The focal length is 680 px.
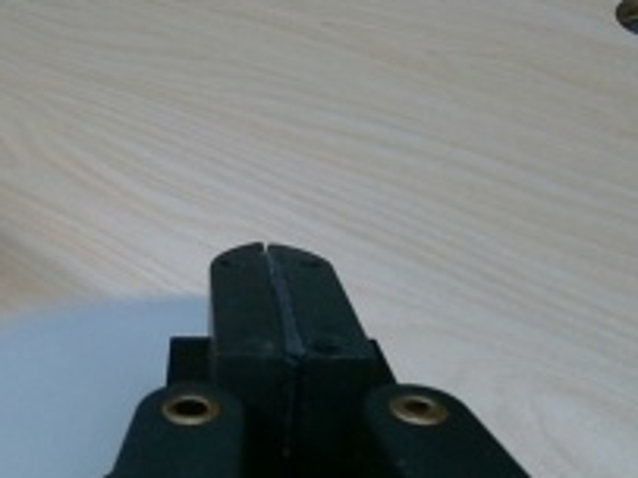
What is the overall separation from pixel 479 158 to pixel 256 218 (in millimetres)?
114

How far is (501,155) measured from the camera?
35.4 cm

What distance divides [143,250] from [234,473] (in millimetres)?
274

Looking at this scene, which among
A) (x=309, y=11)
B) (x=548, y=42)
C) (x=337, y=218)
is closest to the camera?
(x=337, y=218)

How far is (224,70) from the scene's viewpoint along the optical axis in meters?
0.412

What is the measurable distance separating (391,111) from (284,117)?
0.188 ft

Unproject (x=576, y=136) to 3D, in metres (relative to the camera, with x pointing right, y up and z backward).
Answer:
(0.124, 0.050, -0.361)

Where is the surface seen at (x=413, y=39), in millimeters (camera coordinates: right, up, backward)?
(53, 118, -421)

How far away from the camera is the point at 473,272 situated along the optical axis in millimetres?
309

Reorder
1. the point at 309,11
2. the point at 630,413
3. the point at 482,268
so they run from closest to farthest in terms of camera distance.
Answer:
the point at 630,413
the point at 482,268
the point at 309,11

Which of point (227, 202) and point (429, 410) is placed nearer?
point (429, 410)

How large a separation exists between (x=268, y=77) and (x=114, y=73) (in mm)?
99

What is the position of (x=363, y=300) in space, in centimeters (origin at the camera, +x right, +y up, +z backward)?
(1.8, -2.7, -30.2)

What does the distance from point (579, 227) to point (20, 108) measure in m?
0.317

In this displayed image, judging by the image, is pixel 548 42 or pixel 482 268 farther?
pixel 548 42

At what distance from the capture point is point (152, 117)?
1.273 feet

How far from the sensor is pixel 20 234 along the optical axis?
1.095 feet

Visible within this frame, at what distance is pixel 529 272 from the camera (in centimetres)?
30.8

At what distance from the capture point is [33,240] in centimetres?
33.1

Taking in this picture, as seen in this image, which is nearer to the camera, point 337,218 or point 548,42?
point 337,218

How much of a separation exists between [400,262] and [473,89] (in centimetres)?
12.6

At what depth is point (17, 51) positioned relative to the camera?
0.442 meters

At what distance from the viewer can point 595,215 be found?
0.327 metres
